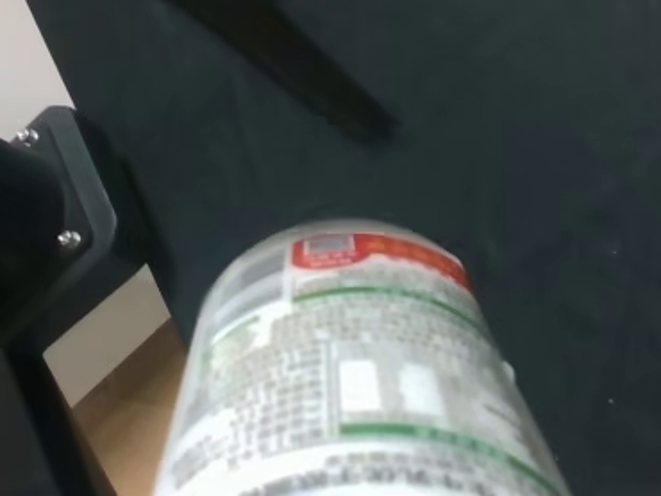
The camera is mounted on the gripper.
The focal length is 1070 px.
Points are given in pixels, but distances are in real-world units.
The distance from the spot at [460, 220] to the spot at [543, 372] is 7.3 cm.
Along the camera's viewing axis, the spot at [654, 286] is 40.1 cm out.
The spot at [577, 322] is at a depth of 41.1 cm.
